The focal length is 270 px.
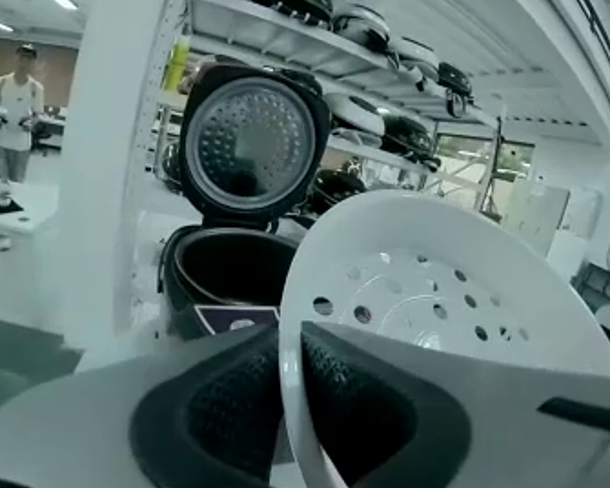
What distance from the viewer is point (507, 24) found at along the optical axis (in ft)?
4.610

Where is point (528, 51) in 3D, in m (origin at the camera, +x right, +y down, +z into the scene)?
(2.281, -1.772, 1.905)

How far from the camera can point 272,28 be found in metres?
0.955

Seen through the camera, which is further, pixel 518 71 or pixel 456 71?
pixel 518 71

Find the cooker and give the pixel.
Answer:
(224, 272)

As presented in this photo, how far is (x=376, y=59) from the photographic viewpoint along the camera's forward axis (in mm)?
1059

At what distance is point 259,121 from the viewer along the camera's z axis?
43.6 centimetres

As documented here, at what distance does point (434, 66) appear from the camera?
114.7cm

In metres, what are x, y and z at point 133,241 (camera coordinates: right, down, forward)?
(-0.722, 0.009, 1.054)

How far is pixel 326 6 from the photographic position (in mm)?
873

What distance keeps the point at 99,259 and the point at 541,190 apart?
5275 millimetres

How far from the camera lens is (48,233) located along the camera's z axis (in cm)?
105.6

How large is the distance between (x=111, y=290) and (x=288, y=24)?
1.320 meters

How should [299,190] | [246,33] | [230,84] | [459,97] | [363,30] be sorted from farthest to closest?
[459,97]
[246,33]
[363,30]
[299,190]
[230,84]

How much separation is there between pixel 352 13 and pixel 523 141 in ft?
16.413

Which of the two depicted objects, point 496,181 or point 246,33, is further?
point 496,181

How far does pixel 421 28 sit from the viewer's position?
2214 millimetres

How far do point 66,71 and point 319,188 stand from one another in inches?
265.31
